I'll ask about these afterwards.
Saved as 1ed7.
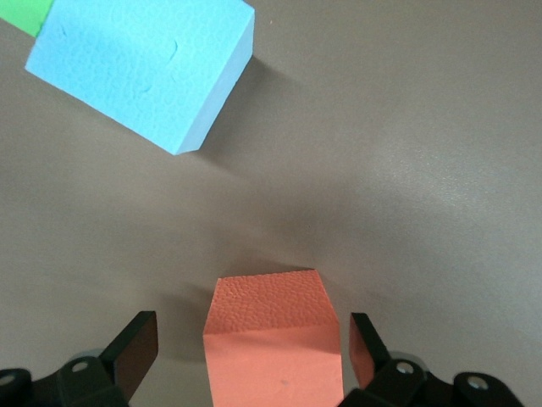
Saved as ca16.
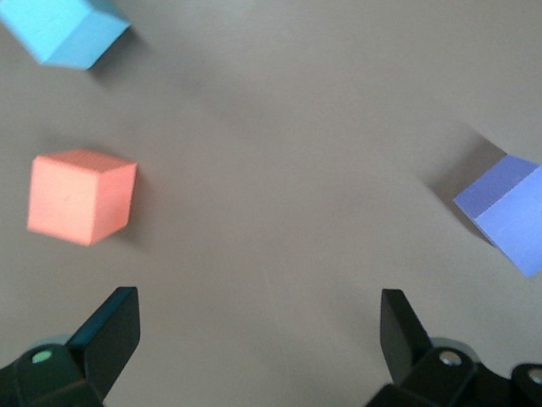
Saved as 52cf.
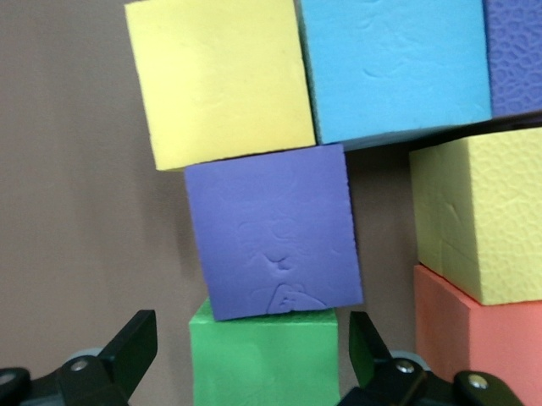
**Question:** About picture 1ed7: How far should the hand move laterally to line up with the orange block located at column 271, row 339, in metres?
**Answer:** 0.009 m to the right

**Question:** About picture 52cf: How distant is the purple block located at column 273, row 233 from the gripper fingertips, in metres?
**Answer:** 0.068 m

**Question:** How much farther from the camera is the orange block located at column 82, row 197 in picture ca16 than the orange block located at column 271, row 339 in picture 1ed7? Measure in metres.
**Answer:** 0.192 m

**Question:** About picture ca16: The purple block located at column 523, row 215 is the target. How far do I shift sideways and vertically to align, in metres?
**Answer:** 0.180 m to the right and 0.009 m up

